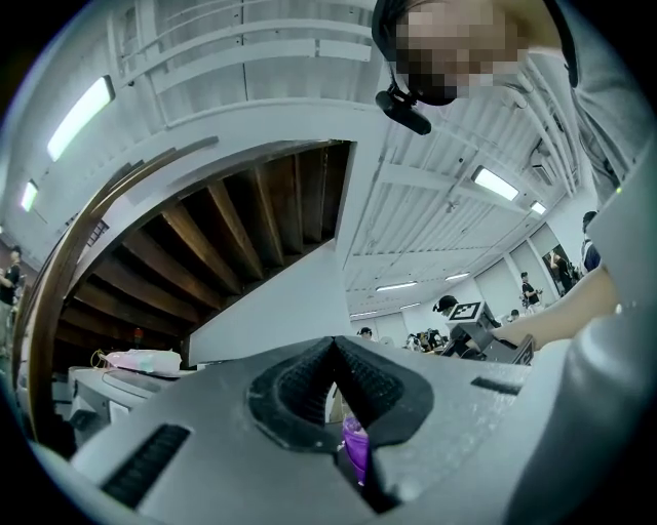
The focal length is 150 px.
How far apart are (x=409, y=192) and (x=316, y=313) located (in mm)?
1839

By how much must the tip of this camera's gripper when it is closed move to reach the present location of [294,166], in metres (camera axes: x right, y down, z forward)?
(-0.252, -0.701, 0.837)

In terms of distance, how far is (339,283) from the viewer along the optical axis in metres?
1.903

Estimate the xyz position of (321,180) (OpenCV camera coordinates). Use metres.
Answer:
(-0.068, -0.690, 1.238)

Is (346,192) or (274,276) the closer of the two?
(346,192)

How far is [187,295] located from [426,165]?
8.944 feet

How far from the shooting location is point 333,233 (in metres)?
2.099

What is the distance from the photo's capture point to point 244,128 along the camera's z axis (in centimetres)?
74.4

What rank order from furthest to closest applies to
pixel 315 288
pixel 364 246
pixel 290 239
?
pixel 364 246 → pixel 315 288 → pixel 290 239

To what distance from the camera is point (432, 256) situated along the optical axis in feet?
10.903

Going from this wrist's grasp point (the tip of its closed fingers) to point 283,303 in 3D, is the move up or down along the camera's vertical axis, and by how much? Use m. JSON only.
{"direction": "down", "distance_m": 0.413}

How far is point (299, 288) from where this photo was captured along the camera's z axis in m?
1.756

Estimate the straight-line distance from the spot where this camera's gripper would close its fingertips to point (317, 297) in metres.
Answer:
1.698

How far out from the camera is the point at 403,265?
3483mm

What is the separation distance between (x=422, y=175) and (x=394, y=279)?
328.2 cm

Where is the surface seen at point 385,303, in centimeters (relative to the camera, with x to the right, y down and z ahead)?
(218.9, 165.2, 578.3)

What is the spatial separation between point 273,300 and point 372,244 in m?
1.842

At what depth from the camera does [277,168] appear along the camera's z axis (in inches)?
36.74

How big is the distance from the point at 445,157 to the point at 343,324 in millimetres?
2227

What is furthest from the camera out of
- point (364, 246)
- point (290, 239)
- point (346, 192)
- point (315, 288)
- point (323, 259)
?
point (364, 246)

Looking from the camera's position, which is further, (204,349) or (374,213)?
(374,213)

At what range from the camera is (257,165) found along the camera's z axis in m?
0.758

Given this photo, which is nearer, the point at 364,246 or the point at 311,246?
the point at 311,246

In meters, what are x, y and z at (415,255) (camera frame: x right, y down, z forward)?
(1.882, -0.119, 3.158)

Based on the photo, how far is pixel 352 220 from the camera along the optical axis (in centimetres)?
170.5

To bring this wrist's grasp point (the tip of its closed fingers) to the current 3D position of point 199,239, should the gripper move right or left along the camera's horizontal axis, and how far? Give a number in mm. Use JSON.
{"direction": "left", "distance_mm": 887}

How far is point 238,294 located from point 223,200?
1.106 m
